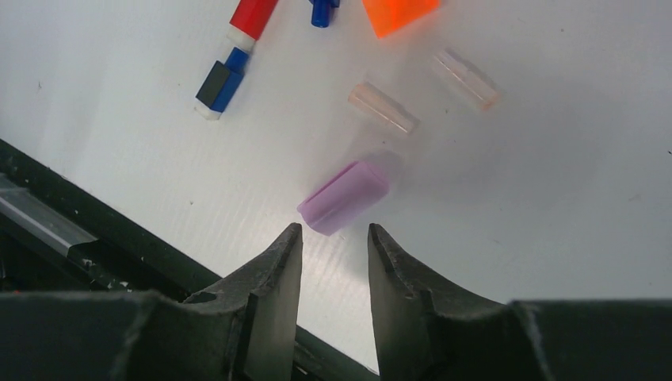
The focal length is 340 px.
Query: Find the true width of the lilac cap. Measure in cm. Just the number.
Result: 2.3
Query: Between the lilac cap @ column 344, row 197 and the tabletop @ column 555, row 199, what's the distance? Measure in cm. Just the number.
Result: 9.4
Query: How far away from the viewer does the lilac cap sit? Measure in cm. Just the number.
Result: 17.0
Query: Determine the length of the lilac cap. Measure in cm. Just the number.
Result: 4.7
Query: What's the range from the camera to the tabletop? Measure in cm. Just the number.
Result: 14.7
